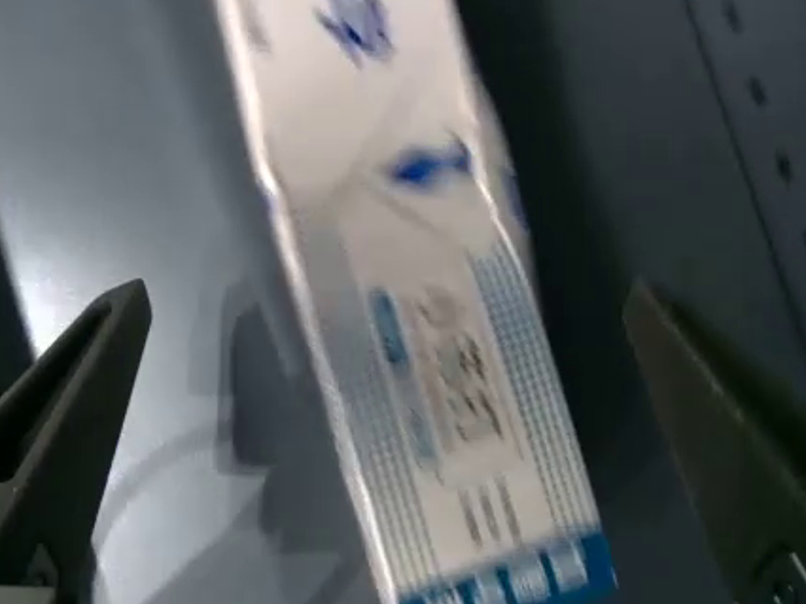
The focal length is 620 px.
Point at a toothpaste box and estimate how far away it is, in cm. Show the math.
Pixel: (379, 154)
Edge pixels: (302, 323), (527, 257)
Size in pixels = √((527 − 302)² + (323 − 257)²) = 234 px
Real size ≈ 5.9 cm
Depth = focal length × real size / size in pixels = 620 × 5.9 / 234 = 15.6 cm
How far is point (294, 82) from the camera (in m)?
0.15
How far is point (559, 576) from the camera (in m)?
0.15
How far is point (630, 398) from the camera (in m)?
0.20
